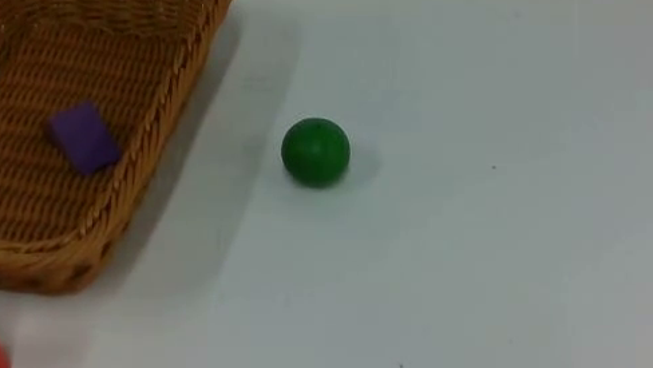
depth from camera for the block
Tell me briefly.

Roughly 51.8 cm from the viewpoint.

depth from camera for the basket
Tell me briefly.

Roughly 54.8 cm from the viewpoint.

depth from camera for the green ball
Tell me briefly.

Roughly 51.1 cm from the viewpoint.

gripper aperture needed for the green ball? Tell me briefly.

Looks like 4.4 cm.

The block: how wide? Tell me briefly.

Best guess: 3.3 cm.

